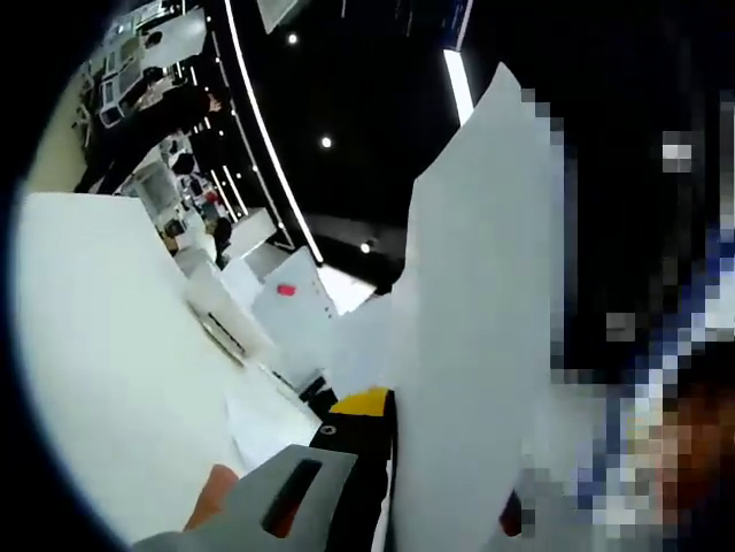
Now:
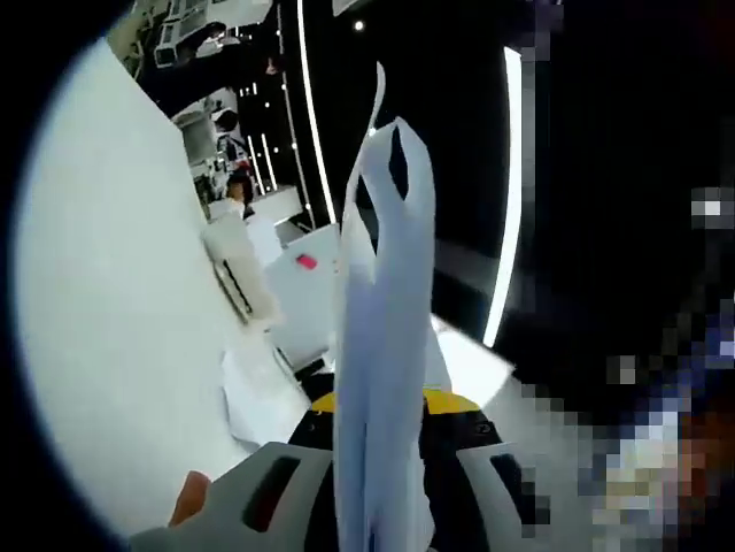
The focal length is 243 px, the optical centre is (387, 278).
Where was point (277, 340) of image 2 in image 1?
[275, 369]
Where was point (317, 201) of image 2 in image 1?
[288, 217]
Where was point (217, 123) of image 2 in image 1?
[174, 170]
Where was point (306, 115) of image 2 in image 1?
[259, 135]
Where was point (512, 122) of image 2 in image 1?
[460, 107]
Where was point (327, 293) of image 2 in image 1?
[313, 314]
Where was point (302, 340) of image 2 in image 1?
[299, 363]
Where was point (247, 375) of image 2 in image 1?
[252, 416]
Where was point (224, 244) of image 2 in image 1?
[205, 297]
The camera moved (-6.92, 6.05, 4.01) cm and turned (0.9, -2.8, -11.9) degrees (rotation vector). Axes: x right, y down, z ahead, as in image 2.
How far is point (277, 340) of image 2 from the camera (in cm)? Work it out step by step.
Match in image 1: (275, 369)
Lens distortion: too large to triangulate
Depth by eye: about 133.0 cm
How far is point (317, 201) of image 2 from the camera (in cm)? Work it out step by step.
Match in image 1: (288, 217)
Lens distortion: too large to triangulate
Depth by eye: about 478.3 cm
